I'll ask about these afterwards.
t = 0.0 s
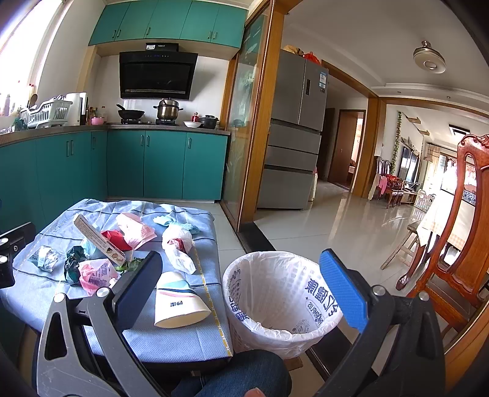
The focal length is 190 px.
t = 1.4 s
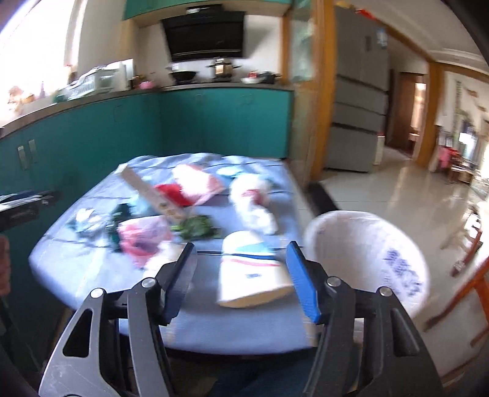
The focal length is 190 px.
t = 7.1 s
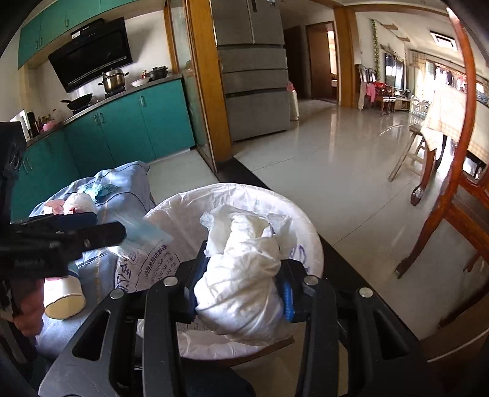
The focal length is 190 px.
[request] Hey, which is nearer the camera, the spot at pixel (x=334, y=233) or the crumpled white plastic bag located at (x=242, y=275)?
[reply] crumpled white plastic bag located at (x=242, y=275)
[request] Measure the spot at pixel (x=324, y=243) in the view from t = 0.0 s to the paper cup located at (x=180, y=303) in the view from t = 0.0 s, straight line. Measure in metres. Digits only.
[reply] 1.58
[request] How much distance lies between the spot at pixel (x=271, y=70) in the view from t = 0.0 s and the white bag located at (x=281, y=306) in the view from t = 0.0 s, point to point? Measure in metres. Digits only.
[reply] 1.57
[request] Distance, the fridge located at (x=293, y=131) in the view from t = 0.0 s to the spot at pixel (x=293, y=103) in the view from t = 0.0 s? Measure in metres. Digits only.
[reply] 0.32
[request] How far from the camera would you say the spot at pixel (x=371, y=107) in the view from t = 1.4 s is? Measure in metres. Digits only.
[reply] 1.41
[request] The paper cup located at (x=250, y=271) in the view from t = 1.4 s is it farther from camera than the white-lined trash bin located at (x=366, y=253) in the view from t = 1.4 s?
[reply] no
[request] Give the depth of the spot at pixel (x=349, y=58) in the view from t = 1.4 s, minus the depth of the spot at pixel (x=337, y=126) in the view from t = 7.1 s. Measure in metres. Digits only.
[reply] -0.92
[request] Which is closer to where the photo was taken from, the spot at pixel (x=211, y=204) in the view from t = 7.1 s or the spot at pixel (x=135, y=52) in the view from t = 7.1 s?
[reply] spot at pixel (x=211, y=204) in the view from t = 7.1 s
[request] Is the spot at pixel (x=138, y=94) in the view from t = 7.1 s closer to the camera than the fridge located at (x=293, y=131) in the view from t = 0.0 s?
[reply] yes
